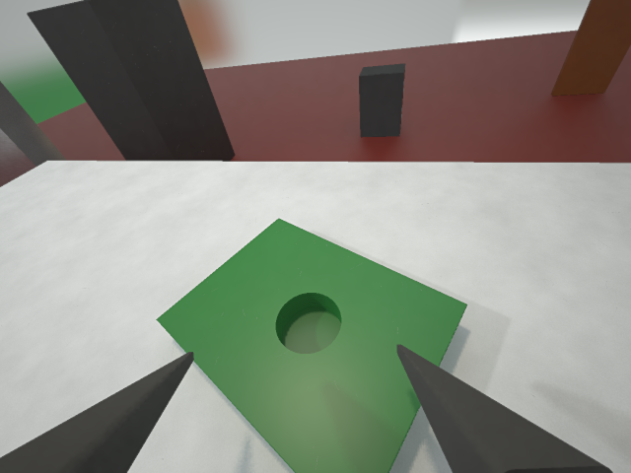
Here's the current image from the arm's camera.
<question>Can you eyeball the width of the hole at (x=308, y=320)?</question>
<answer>4.8 centimeters.</answer>
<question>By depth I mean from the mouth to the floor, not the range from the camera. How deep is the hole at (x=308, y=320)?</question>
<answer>2.2 centimeters.</answer>
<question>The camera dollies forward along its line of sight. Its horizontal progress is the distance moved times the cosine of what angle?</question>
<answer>43°.</answer>
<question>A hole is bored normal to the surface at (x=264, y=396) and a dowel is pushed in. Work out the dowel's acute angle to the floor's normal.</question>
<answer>0°.</answer>
